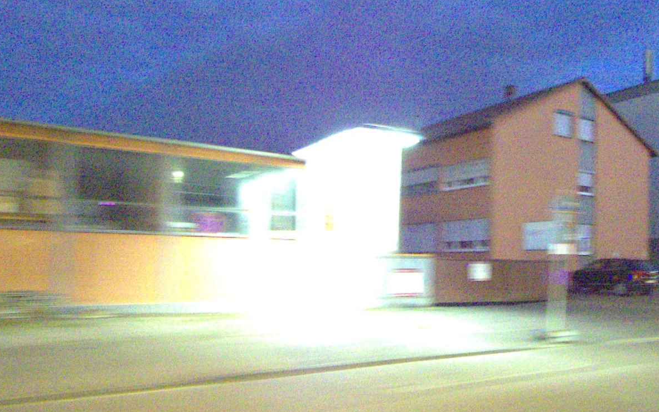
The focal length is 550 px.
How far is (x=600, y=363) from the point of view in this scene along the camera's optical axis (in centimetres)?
834

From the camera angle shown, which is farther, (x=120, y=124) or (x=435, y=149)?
(x=435, y=149)

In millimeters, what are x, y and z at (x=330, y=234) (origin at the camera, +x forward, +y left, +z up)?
(14748, -24, -748)

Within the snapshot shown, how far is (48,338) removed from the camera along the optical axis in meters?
10.3

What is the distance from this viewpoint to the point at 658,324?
1432 centimetres

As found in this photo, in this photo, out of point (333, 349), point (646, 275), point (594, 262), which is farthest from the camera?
point (594, 262)

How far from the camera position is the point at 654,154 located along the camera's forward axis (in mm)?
32255

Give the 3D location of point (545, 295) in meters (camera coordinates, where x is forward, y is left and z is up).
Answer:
(21.14, -8.51, -3.39)

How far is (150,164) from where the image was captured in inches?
632

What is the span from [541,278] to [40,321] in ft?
56.5

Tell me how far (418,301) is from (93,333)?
1045 cm

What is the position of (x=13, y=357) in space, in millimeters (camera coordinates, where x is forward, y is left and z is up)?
(8330, 4808, -2221)

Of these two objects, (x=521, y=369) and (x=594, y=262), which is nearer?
(x=521, y=369)

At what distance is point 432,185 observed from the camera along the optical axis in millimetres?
33767

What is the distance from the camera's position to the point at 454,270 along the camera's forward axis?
1909 cm

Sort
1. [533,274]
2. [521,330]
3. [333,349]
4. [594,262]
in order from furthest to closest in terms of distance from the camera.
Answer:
1. [594,262]
2. [533,274]
3. [521,330]
4. [333,349]

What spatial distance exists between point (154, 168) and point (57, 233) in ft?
11.1

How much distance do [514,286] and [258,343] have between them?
13395mm

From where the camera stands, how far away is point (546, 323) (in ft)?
44.1

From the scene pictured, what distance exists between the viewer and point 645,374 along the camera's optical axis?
24.9 feet

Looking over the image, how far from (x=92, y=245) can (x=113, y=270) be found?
761 millimetres

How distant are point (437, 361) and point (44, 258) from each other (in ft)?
31.0
